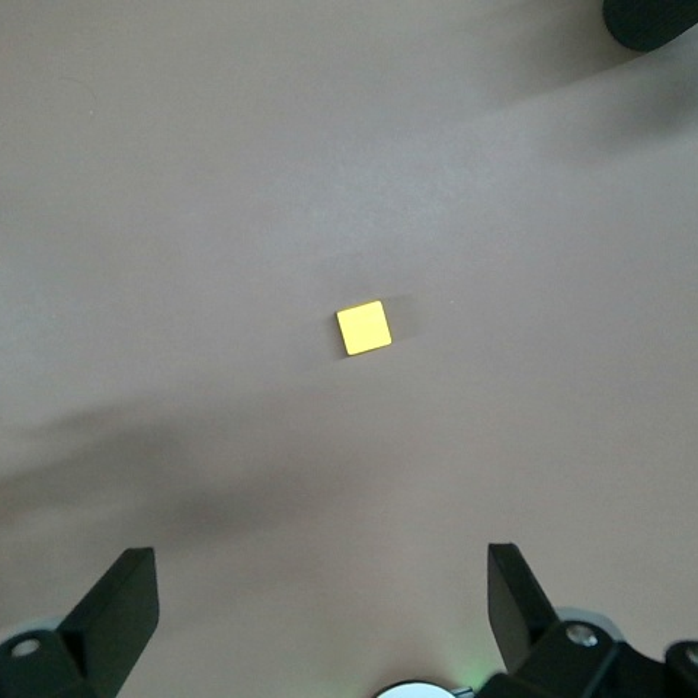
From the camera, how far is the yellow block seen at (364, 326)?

The camera is separated from the yellow block seen at (364, 326) by 62.7 cm.

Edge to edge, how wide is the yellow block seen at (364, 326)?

The yellow block seen at (364, 326) is roughly 5.0 cm across.

